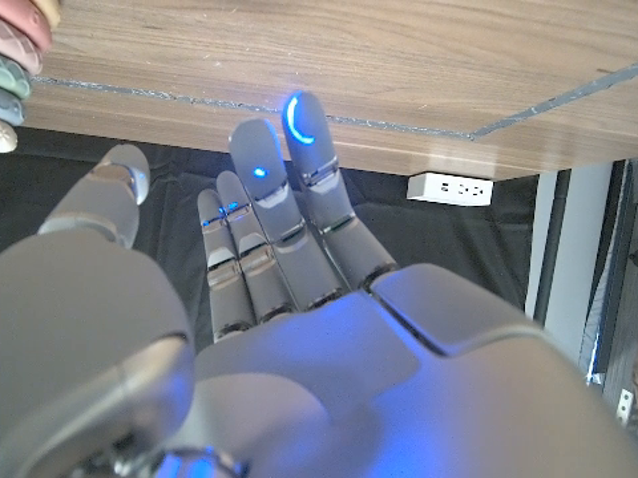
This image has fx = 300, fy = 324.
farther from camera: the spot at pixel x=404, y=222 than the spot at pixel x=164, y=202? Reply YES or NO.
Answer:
YES.
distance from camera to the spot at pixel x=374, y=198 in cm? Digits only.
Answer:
67.4
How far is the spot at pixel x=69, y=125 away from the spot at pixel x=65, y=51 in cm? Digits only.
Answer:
32.4
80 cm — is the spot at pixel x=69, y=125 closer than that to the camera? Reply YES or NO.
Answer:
YES.
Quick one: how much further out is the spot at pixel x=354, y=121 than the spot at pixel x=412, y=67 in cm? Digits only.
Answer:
12.7
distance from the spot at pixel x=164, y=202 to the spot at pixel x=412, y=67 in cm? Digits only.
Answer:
51.1
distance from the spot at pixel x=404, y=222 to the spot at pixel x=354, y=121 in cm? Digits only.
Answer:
34.8
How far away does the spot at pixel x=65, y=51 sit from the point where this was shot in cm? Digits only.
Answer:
24.9
